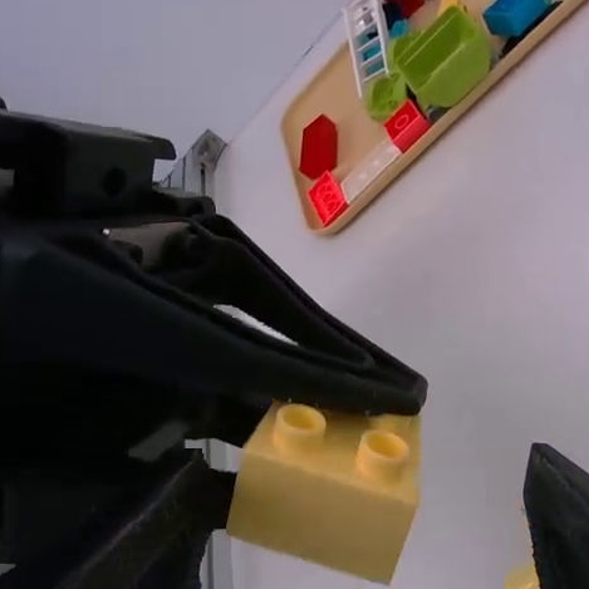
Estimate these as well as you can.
What width must the gripper clear to close on the yellow block at (323, 504) (centimeters)? Answer: 3.1
